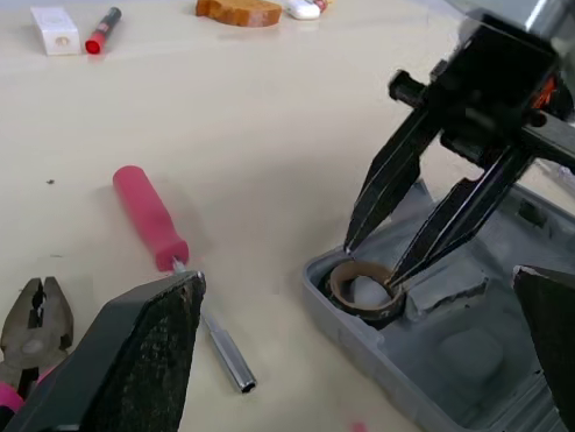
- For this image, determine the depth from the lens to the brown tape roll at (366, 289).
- 23.7 centimeters
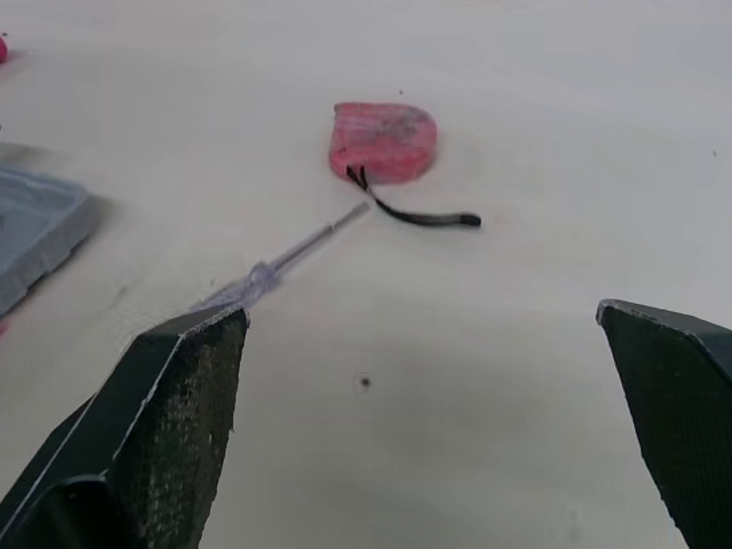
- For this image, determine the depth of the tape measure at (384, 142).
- 29.1 centimeters
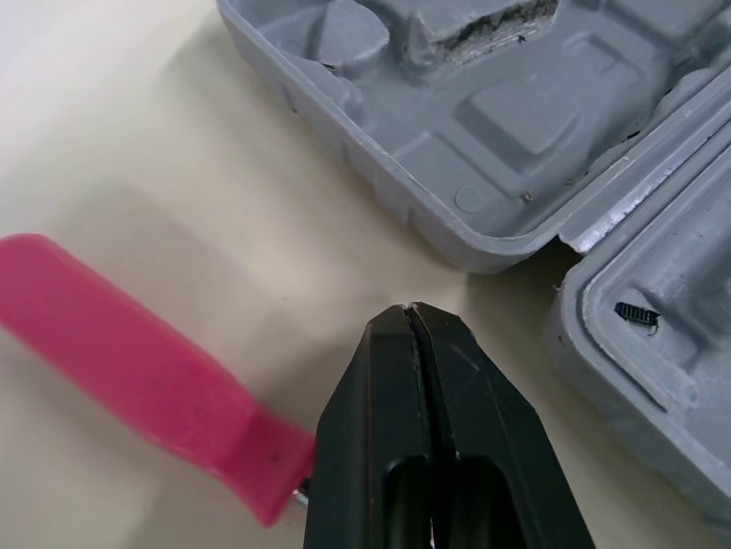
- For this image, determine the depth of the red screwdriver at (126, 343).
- 8.9 centimeters
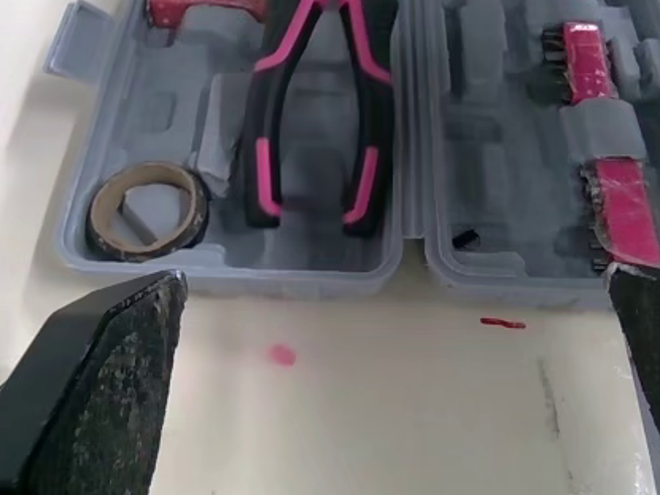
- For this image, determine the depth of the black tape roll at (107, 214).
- 22.9 centimeters
